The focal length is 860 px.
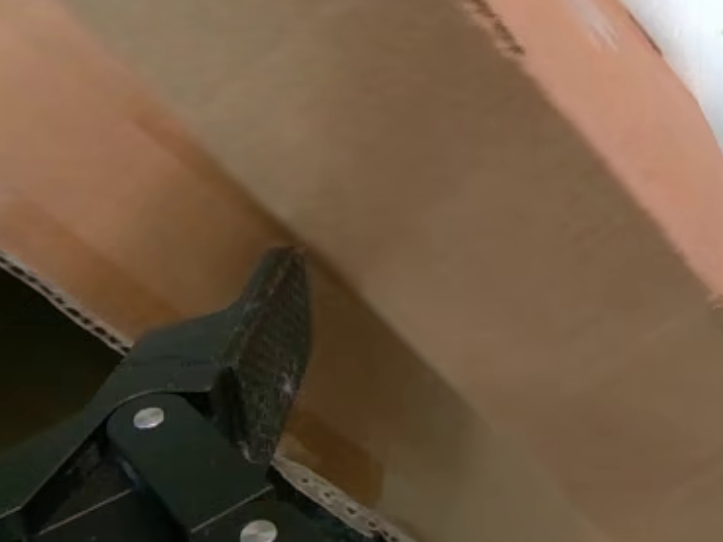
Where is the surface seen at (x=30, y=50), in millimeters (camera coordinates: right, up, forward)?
(-93, 64, 261)

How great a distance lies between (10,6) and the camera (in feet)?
0.880

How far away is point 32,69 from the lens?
25.7cm

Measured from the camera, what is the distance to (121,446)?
0.110 metres

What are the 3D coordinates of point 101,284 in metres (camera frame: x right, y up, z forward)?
(-0.063, -0.003, 0.229)

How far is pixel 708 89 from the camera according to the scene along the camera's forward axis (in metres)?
0.385

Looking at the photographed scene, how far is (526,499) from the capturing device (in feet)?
0.967

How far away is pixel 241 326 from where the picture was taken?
13.5cm

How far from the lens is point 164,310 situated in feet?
0.777

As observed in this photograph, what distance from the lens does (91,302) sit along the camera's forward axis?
0.736ft

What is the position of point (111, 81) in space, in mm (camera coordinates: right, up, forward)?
(-75, 58, 277)

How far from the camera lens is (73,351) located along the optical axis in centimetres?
55.2
